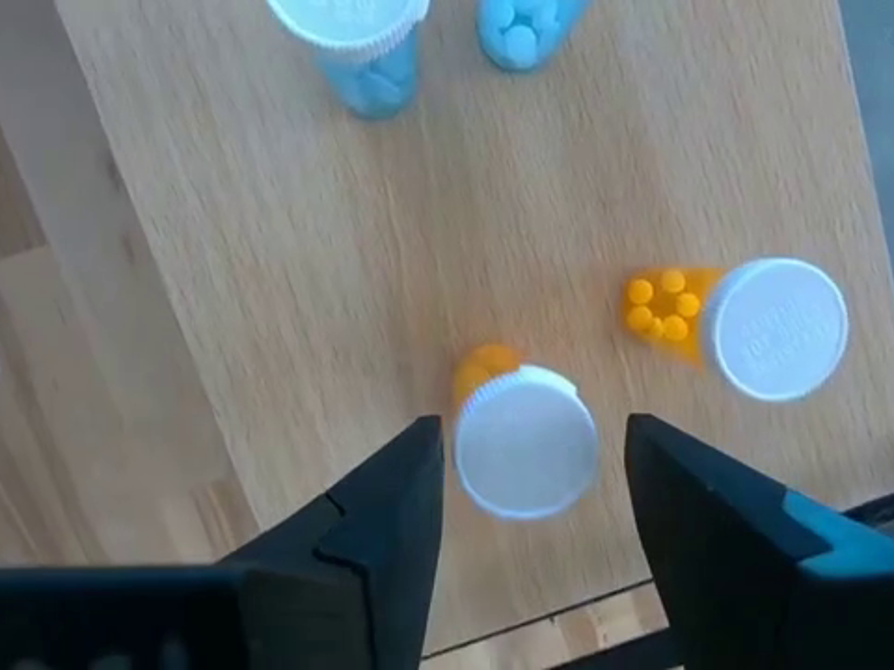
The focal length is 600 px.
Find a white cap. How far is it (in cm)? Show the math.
Position in the image: (526, 443)
Edges: (497, 379), (552, 513)
Span in the image = √((552 − 497)² + (513 − 379)²) = 145 px
Actual span ≈ 2.7 cm
Distance from the camera = focal length × actual span / span in the image = 600 × 2.7 / 145 = 11.2 cm
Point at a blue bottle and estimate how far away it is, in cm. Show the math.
Position in the image: (526, 26)
Edges: (479, 35), (567, 35)
Span in the image = 567 − 479 = 88 px
Actual span ≈ 2.2 cm
Distance from the camera = focal length × actual span / span in the image = 600 × 2.2 / 88 = 15.0 cm
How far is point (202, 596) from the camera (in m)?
0.035
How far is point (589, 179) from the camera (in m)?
0.163
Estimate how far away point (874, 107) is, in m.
1.131
